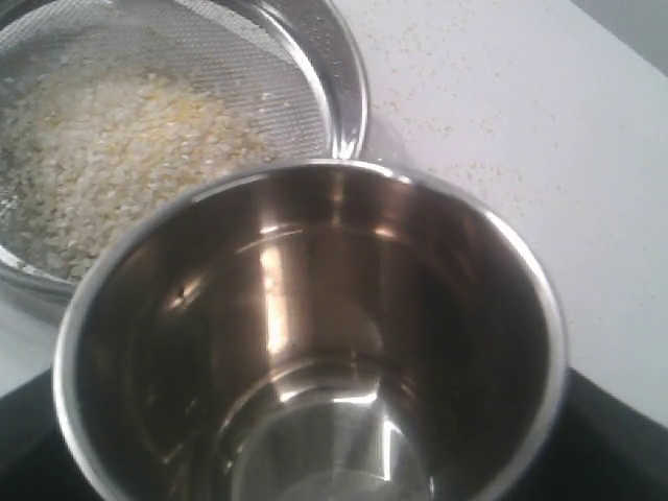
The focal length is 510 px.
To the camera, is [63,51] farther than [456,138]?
No

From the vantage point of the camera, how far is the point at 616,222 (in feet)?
1.16

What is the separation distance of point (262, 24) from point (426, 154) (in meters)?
0.13

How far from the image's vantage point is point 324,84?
0.31 m

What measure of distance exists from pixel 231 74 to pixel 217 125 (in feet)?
0.13

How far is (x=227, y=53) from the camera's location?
314mm

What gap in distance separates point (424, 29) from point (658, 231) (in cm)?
21.9

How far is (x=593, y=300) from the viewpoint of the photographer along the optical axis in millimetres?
318

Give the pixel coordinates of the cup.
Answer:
[314,344]

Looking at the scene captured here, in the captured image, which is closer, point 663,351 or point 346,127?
point 346,127

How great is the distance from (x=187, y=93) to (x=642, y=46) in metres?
0.40

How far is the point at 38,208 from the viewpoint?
0.24m

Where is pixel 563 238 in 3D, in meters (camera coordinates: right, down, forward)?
(0.149, 0.006, 0.334)

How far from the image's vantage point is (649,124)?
0.41 meters

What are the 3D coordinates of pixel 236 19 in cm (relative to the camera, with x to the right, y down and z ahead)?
(-5.9, -12.9, 31.9)

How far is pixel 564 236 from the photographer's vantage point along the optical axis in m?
0.34

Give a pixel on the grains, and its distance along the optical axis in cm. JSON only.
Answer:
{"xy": [115, 157], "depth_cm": 26.4}

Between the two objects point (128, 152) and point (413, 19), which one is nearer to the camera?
point (128, 152)

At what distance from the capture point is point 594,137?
1.266 feet
